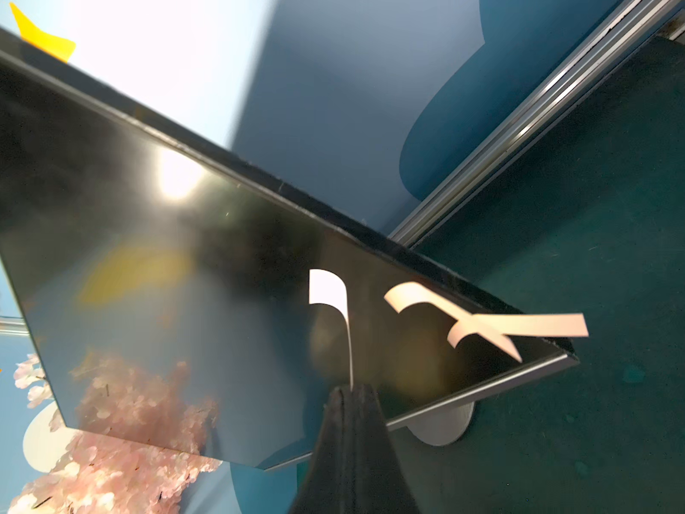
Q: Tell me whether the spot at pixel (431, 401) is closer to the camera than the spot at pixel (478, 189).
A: yes
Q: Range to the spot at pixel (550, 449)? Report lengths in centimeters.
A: 37.1 cm
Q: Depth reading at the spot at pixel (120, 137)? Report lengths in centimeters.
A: 11.6 cm
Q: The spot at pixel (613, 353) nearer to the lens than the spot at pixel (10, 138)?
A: no
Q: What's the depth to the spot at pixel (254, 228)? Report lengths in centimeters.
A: 14.5 cm
